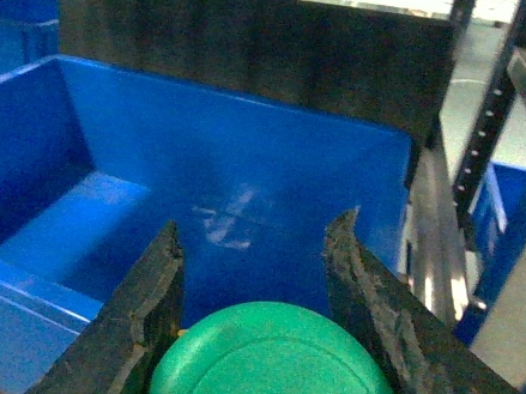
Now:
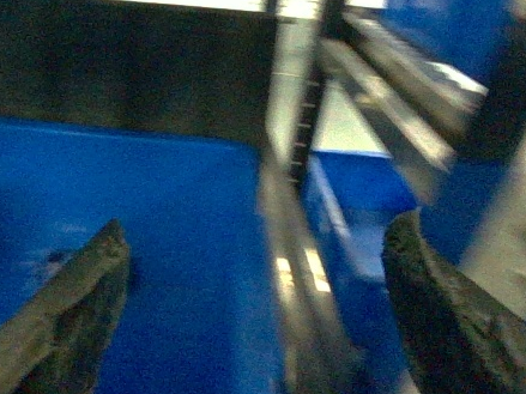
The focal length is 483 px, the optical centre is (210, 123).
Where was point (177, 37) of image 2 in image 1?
[357, 37]
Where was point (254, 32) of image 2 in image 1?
[430, 38]
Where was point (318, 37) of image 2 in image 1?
[513, 46]
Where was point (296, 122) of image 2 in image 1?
[476, 130]
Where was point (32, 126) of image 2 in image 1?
[233, 95]
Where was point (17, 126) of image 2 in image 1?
[222, 94]
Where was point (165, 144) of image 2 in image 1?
[334, 123]
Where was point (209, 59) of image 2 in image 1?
[382, 57]
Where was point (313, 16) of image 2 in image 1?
[510, 23]
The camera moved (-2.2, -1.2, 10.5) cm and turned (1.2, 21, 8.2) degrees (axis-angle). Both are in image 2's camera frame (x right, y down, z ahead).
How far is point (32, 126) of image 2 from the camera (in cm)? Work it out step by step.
Match in image 1: (233, 95)
Lens distortion: small
With the camera's turn undone = (233, 95) rotated by (-1.2, -21, -8.2) degrees = (47, 114)
Disparity in x = 47 - 32 = 15 px
Pixels from centre = 47 - 210 = -163 px
Depth = (focal length × move right - pixels from centre × move ahead) / disparity = (483 × (-2.2) - (-163) × 10.5) / 15 = (-1062.6 - (-1711.5)) / 15 = 648.9 / 15 = 43.3 cm
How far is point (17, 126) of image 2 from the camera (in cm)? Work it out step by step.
Match in image 1: (222, 94)
Lens distortion: small
With the camera's turn undone = (222, 94) rotated by (-1.2, -21, -8.2) degrees = (35, 115)
Disparity in x = 35 - 17 = 18 px
Pixels from centre = 35 - 210 = -175 px
Depth = (focal length × move right - pixels from centre × move ahead) / disparity = (483 × (-2.2) - (-175) × 10.5) / 18 = (-1062.6 - (-1837.5)) / 18 = 774.9 / 18 = 43.0 cm
